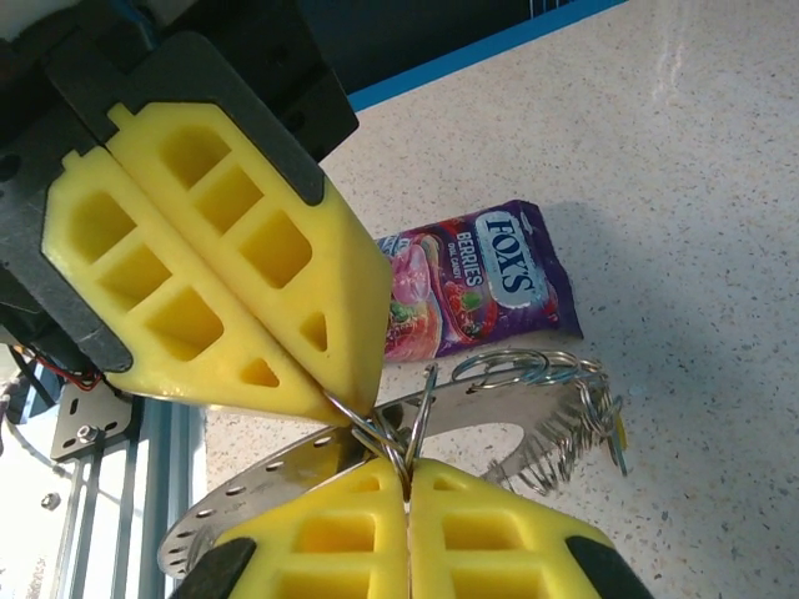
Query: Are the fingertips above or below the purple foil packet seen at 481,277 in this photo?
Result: below
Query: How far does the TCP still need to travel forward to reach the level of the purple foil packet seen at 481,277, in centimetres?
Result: 24.4
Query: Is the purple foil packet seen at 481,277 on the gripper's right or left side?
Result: right
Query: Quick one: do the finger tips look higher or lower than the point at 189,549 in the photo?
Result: higher
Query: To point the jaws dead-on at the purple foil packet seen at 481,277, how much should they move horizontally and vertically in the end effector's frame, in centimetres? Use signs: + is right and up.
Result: 5.3, -6.1
